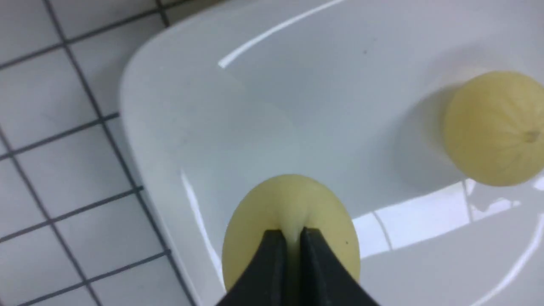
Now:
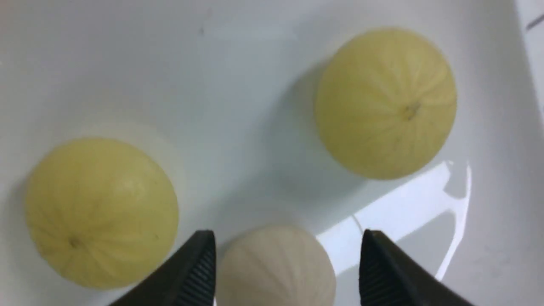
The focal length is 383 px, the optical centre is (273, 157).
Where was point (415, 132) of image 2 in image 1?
[530, 151]
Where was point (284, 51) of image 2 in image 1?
[425, 79]
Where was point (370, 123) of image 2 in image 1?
[498, 141]
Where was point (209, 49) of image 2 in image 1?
[372, 71]
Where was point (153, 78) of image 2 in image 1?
[327, 88]
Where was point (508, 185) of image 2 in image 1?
out of view
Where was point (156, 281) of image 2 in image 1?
on the gripper
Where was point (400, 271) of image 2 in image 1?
on the gripper
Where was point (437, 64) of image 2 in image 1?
out of view
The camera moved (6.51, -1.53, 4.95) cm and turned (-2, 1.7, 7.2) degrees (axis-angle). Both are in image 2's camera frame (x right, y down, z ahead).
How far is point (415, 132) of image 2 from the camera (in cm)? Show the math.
Match in image 1: (530, 151)
Lens distortion: small
Corrected for the turn = (530, 151) rotated by (2, -1.7, -7.2) degrees = (511, 107)
Shift in x = 511 - 415 = 96 px
Pixels from centre = 511 - 273 = 238 px
Depth = (focal length * move right - pixels from centre * move ahead) / shift = (383 * 6.51 - 238 * 4.95) / 96 = (2493.33 - 1178.1) / 96 = 1315.23 / 96 = 13.7 cm
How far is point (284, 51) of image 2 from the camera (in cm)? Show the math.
Match in image 1: (425, 79)
Lens distortion: small
Corrected for the turn = (425, 79) rotated by (2, -1.7, -7.2) degrees = (402, 48)
Shift in x = 402 - 284 = 118 px
Pixels from centre = 402 - 273 = 129 px
Depth = (focal length * move right - pixels from centre * move ahead) / shift = (383 * 6.51 - 129 * 4.95) / 118 = (2493.33 - 638.55) / 118 = 1854.78 / 118 = 15.7 cm
